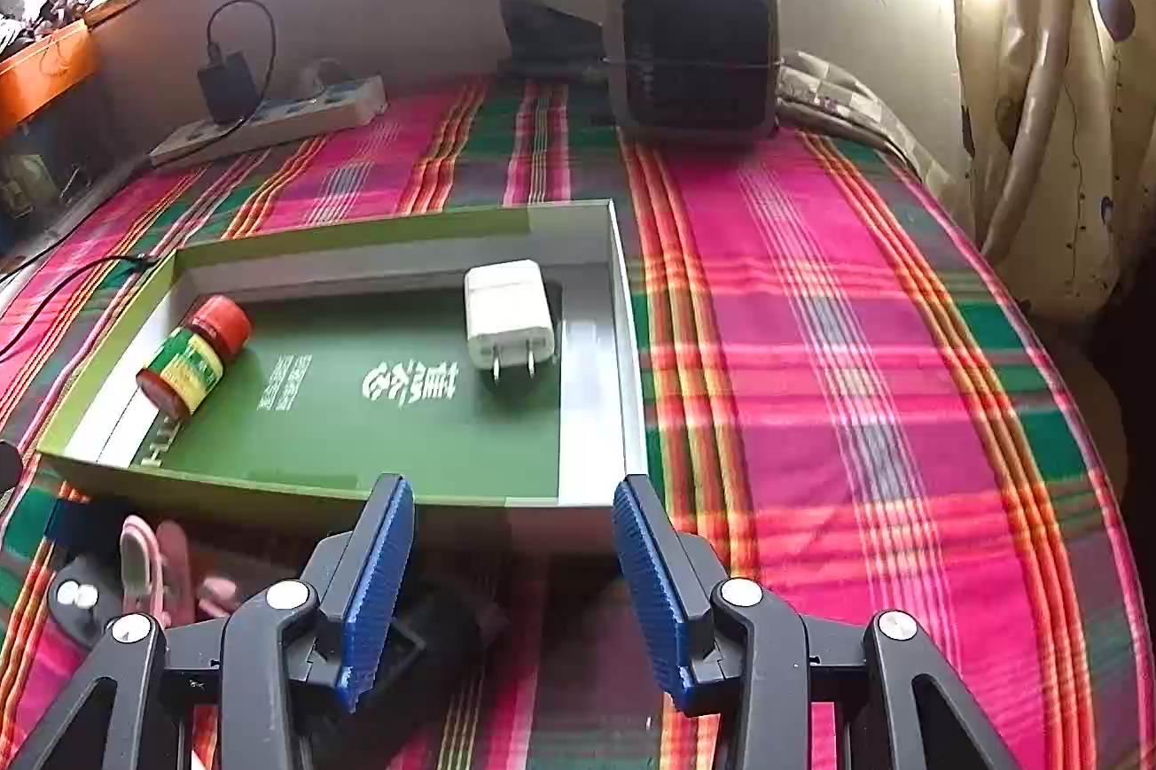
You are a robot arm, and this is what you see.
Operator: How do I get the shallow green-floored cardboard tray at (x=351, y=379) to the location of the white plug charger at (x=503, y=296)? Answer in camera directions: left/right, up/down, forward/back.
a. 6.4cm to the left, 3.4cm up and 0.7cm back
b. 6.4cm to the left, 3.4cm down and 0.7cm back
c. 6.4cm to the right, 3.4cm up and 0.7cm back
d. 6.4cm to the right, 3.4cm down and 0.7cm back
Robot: c.
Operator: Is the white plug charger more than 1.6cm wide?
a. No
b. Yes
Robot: b.
